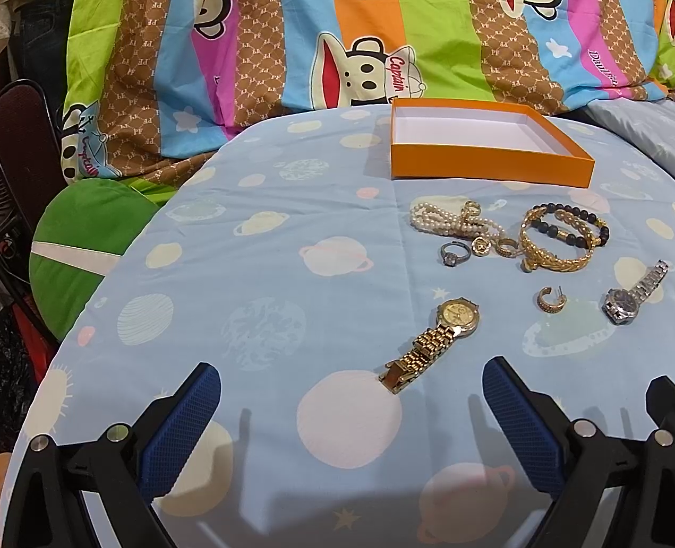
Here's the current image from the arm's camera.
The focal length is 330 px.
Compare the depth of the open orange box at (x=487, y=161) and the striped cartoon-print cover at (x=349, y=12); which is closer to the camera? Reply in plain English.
Pretty sure it's the open orange box.

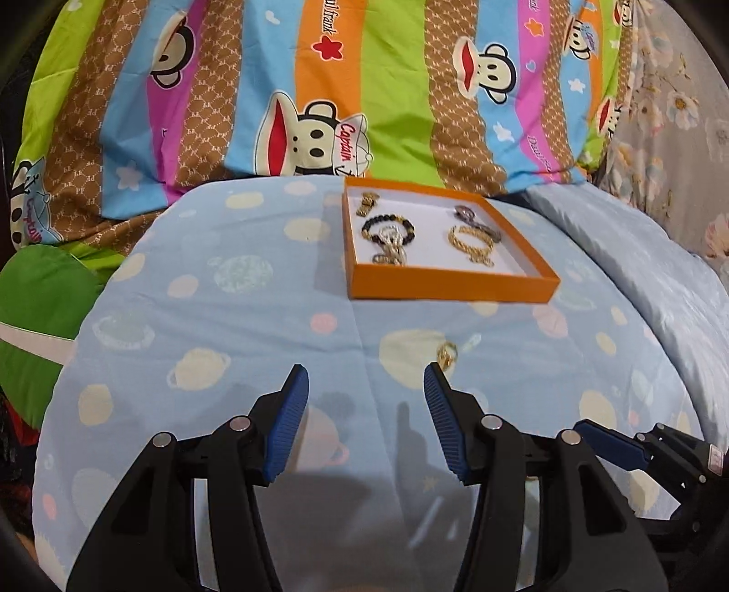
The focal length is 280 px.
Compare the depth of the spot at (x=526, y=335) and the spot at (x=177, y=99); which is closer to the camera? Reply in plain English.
Pretty sure it's the spot at (x=526, y=335).

